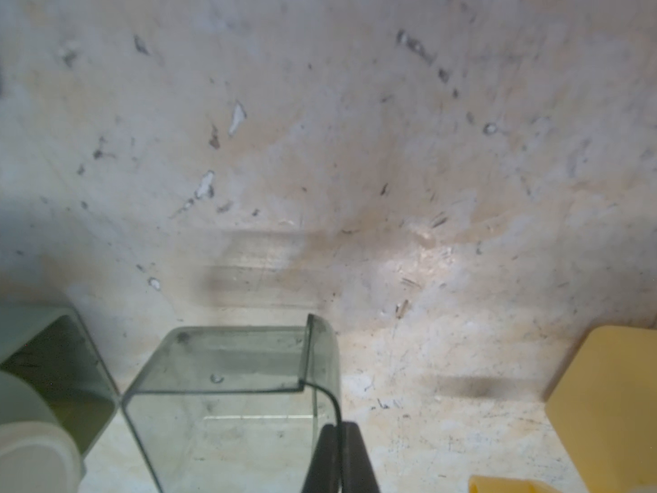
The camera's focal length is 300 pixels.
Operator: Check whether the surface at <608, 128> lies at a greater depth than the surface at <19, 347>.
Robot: No
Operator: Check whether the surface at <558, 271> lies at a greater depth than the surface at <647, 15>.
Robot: Yes
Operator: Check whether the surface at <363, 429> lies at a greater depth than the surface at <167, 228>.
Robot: Yes
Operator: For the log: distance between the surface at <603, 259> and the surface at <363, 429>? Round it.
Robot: Around 0.12 m
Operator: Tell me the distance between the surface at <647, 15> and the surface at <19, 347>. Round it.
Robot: Around 0.19 m
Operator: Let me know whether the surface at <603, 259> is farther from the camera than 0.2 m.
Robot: No
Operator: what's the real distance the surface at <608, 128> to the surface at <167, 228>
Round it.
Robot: Around 0.13 m
